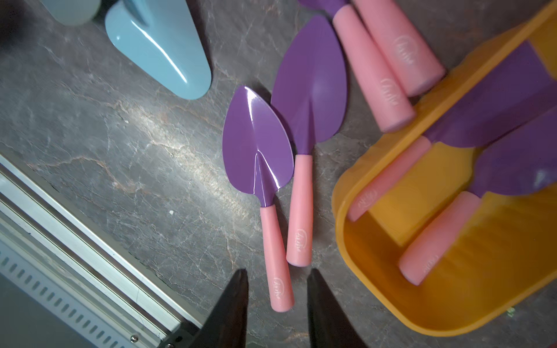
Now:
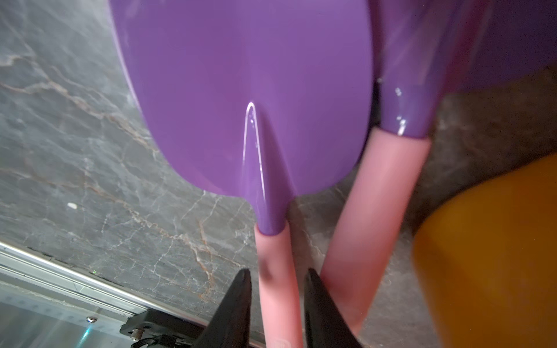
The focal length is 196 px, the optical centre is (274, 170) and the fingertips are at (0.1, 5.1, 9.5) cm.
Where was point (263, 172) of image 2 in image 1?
[262, 179]
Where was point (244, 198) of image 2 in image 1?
[254, 196]
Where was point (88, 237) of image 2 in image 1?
[169, 237]
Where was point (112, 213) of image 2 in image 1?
[190, 215]
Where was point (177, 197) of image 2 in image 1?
[224, 200]
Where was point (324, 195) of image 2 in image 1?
[287, 189]
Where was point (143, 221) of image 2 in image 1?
[203, 219]
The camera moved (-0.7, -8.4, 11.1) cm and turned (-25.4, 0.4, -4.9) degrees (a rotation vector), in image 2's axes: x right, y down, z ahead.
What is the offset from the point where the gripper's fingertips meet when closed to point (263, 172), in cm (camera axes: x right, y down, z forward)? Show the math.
Match in image 1: (262, 179)
Lens distortion: small
With the camera's turn undone = (262, 179) rotated by (25.4, -0.4, 4.9) degrees = (263, 87)
Disparity in y = 87 - 172 = -85 px
Pixels from centre = 87 - 170 = -83 px
Depth = (focal length * move down - pixels from centre * move ahead) / disparity = (196 * (-8.4) - (-83) * 11.1) / (-85) = (-1646.4 - (-921.3)) / (-85) = -725.1 / (-85) = 8.5 cm
Right of the camera = (x - centre x) * depth / focal length = (263 - 274) * 8.5 / 196 = -0.5 cm
Down from the camera = (y - centre y) * depth / focal length = (172 - 170) * 8.5 / 196 = 0.1 cm
From the fingertips = (right, down, depth) - fingertips = (-0.5, 0.1, 8.5) - (0.1, 5.1, 9.5) = (-0.6, -5.0, -1.0) cm
Between the fingers? no
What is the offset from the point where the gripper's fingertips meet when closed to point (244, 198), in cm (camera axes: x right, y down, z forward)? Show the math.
Match in image 1: (254, 196)
Lens distortion: small
With the camera's turn undone = (254, 196) rotated by (25.4, -0.4, 4.9) degrees = (253, 105)
Disparity in y = 105 - 198 = -93 px
Pixels from centre = 105 - 170 = -65 px
Depth = (focal length * move down - pixels from centre * move ahead) / disparity = (196 * (-8.4) - (-65) * 11.1) / (-93) = (-1646.4 - (-721.5)) / (-93) = -924.9 / (-93) = 9.9 cm
Right of the camera = (x - centre x) * depth / focal length = (244 - 274) * 9.9 / 196 = -1.5 cm
Down from the camera = (y - centre y) * depth / focal length = (198 - 170) * 9.9 / 196 = 1.4 cm
From the fingertips = (right, down, depth) - fingertips = (-1.5, 1.4, 9.9) - (0.1, 5.1, 9.5) = (-1.6, -3.7, 0.4) cm
Between the fingers? no
